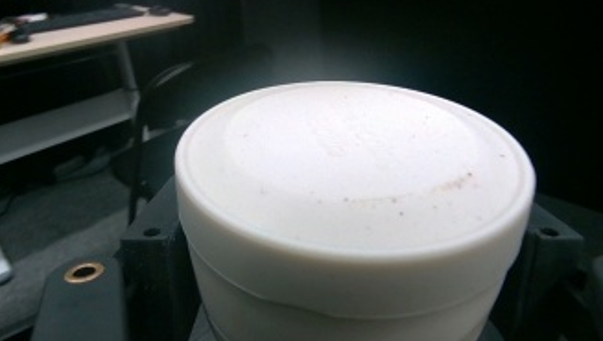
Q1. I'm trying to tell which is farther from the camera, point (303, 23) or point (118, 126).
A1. Point (118, 126).

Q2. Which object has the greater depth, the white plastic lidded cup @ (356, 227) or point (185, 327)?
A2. Point (185, 327).

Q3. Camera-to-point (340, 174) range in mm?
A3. About 66 mm.

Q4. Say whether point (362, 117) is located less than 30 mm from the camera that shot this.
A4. No.

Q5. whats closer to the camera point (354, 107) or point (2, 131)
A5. Point (354, 107).

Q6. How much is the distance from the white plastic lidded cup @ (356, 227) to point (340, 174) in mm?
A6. About 13 mm.

